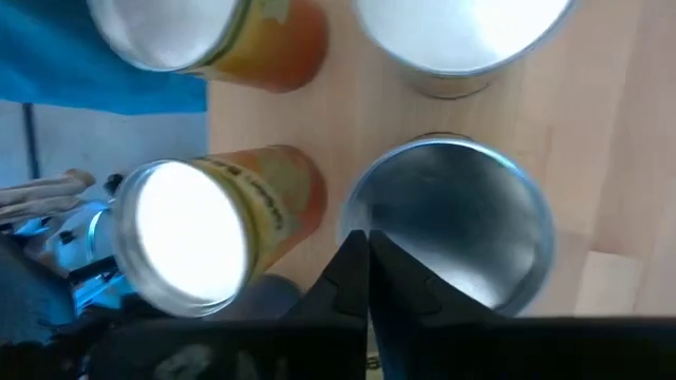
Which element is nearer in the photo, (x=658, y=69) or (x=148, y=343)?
(x=148, y=343)

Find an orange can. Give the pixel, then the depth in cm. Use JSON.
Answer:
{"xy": [201, 238], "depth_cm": 13.8}

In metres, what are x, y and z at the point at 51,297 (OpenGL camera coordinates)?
(-0.702, -0.266, -0.842)

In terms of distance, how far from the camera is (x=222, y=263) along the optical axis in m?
0.137

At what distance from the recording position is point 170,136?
4.747 feet

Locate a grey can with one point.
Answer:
(449,228)

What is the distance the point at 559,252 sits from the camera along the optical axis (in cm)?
32.5

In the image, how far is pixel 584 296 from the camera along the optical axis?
1.068 ft

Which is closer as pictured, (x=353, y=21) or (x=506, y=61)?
(x=506, y=61)

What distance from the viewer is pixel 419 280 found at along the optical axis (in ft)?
0.238

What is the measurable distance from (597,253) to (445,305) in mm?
338

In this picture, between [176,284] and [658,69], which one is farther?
[658,69]

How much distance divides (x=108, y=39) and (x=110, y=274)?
1.681 metres

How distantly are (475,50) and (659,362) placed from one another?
88mm

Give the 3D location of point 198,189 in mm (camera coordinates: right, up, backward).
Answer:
(-54, 0, -134)

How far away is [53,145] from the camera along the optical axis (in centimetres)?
166.2

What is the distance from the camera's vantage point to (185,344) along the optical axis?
0.035 meters

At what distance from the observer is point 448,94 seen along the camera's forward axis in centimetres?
17.8

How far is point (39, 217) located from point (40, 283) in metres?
0.384
